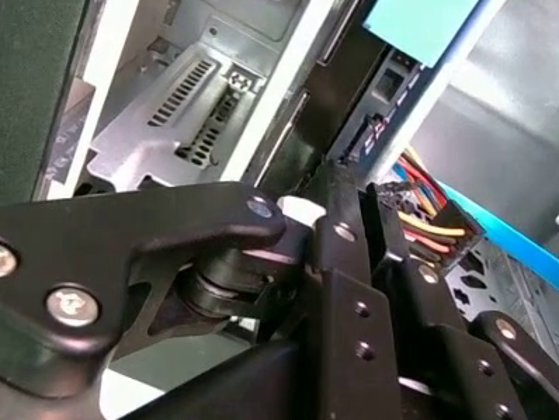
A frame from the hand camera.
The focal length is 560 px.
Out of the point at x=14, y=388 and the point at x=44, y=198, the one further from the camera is the point at x=44, y=198.
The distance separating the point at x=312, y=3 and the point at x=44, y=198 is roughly 90 millimetres.
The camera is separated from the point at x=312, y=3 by 138 millimetres.
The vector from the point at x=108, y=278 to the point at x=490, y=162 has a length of 278 millimetres.
